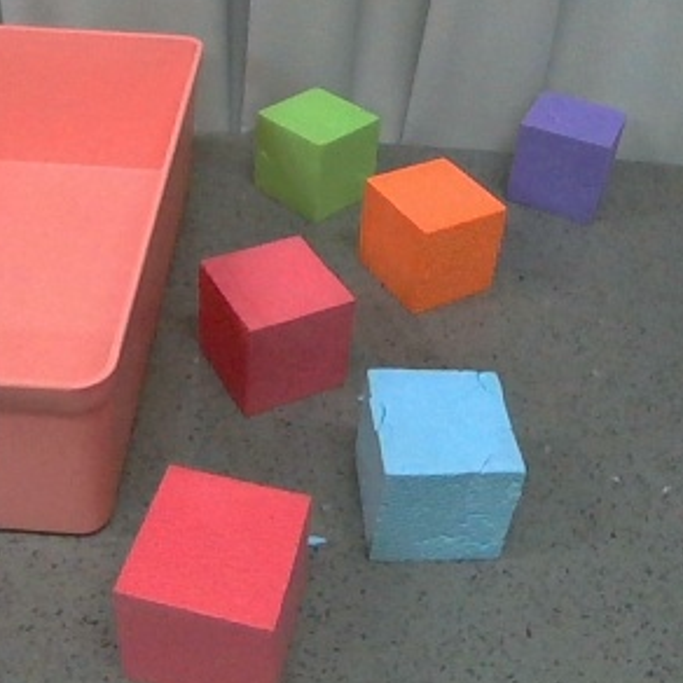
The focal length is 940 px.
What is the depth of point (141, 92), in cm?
64.1
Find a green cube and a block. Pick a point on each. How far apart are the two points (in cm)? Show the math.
Green cube: pixel (316, 139), depth ≈ 61.4 cm
Block: pixel (207, 595), depth ≈ 32.9 cm
Offset in the image plane ≈ 19.3 cm
Depth offset = 61.4 - 32.9 = 28.5 cm
Distance = sqrt(offset in the image plane^2 + depth offset^2) = sqrt(19.3^2 + 28.5^2) = 34.4 cm
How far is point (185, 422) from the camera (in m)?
0.479
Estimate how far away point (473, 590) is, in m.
0.406
